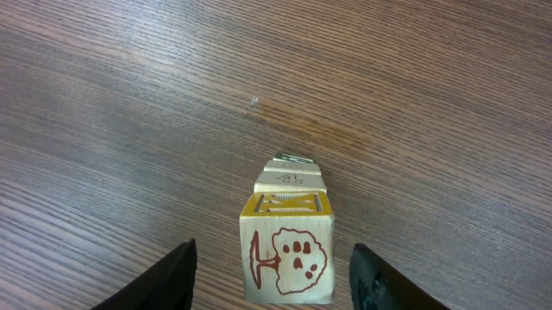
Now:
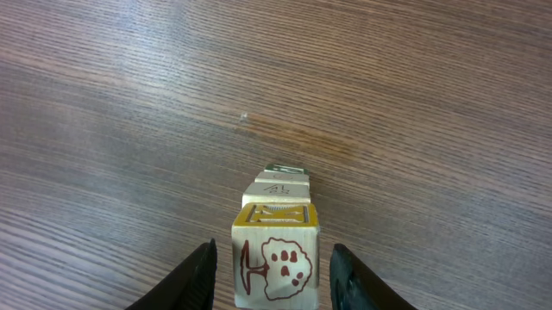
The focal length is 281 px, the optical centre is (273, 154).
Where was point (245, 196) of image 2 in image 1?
[257, 185]
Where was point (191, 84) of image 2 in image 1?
[202, 64]
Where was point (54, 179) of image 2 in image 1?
[53, 153]
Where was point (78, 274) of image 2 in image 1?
[73, 251]
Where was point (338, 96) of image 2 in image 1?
[355, 86]
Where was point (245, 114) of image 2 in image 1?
[256, 99]
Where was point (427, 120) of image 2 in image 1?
[445, 119]
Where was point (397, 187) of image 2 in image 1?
[407, 185]
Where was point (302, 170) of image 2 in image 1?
[311, 161]
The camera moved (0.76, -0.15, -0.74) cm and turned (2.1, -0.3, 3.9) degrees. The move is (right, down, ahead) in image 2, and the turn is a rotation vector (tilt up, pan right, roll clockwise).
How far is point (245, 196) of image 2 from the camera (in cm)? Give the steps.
Match in image 1: (257, 185)
Lens distortion: small
Without the rotation = (257, 185) rotated by (-2.1, 0.3, -3.9) degrees = (261, 196)
Disparity in x = 261 - 245 = 16 px
Pixels from centre = 261 - 273 = -12 px
Depth = (focal length · move right - pixels from centre · move ahead) / disparity = (281 · 0.76 - (-12) · (-0.74)) / 16 = (213.56 - 8.88) / 16 = 204.68 / 16 = 12.8 cm
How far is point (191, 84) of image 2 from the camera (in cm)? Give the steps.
Match in image 1: (202, 64)
Lens distortion: small
Without the rotation = (202, 64) rotated by (-2.1, 0.3, -3.9) degrees = (199, 80)
Disparity in x = 199 - 191 = 8 px, too small to triangulate
Depth ≈ 21.3 cm
